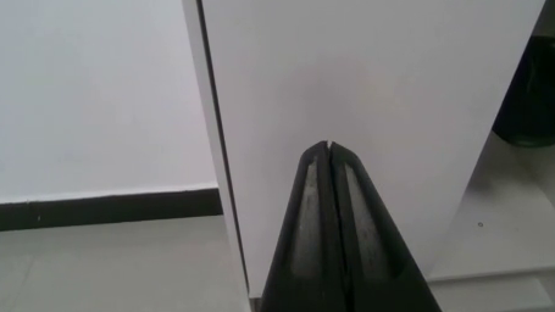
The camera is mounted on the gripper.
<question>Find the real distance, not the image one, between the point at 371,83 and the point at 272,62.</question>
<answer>Straight line: 0.085m.</answer>
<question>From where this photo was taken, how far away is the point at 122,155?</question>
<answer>I'd say 0.758m.</answer>
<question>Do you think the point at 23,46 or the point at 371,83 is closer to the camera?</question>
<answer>The closer one is the point at 371,83.</answer>
